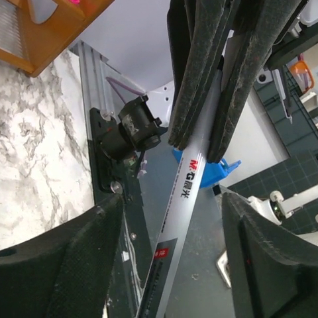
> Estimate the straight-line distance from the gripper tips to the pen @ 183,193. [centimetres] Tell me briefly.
The straight-line distance between the gripper tips and the pen @ 183,193 is 4 centimetres.
